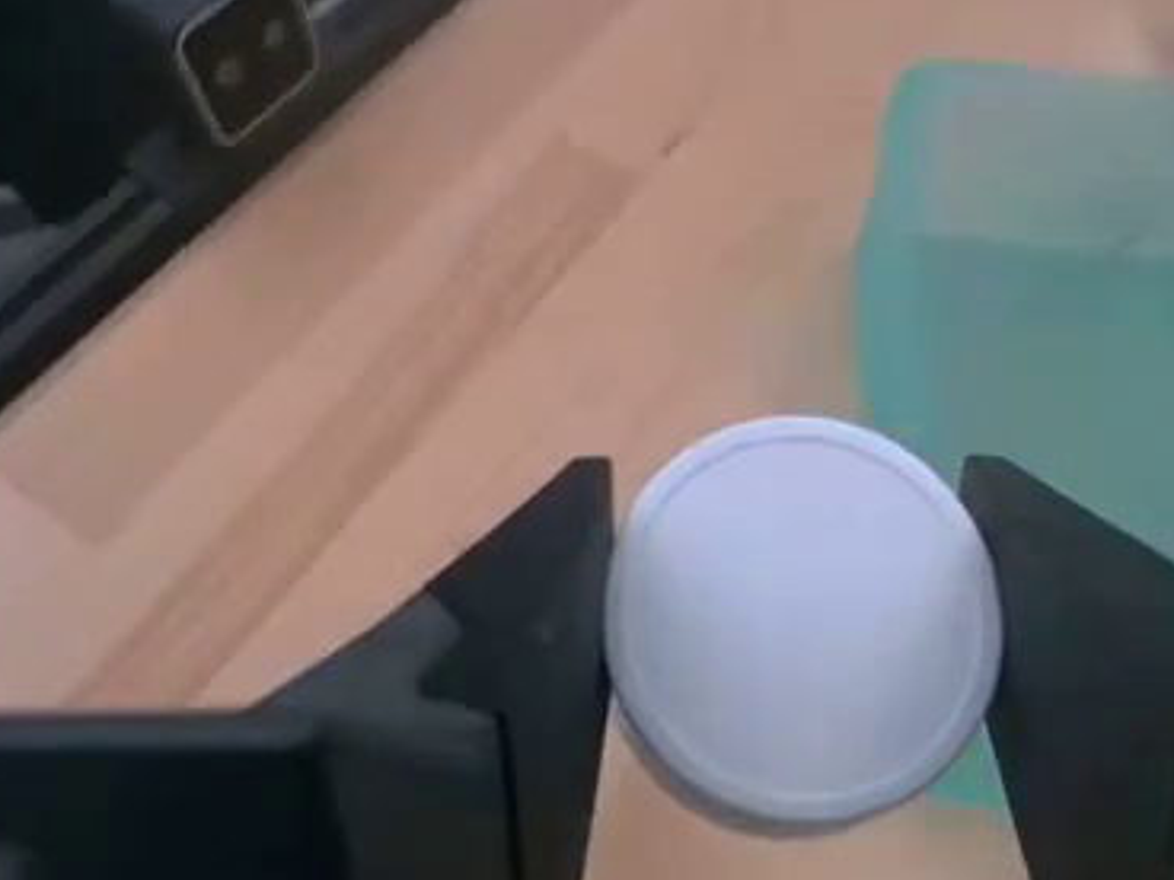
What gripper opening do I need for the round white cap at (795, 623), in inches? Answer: approximately 1.4 inches
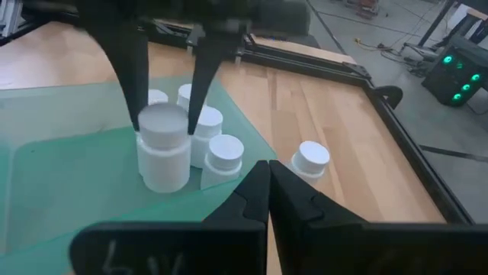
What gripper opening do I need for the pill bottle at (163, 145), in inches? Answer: approximately 1.6 inches
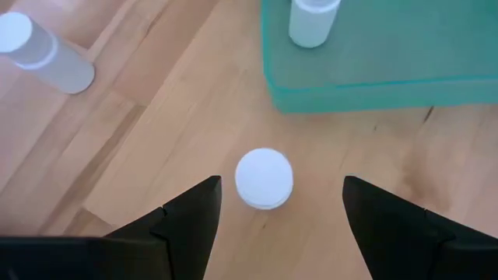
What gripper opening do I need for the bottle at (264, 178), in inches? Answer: approximately 1.3 inches
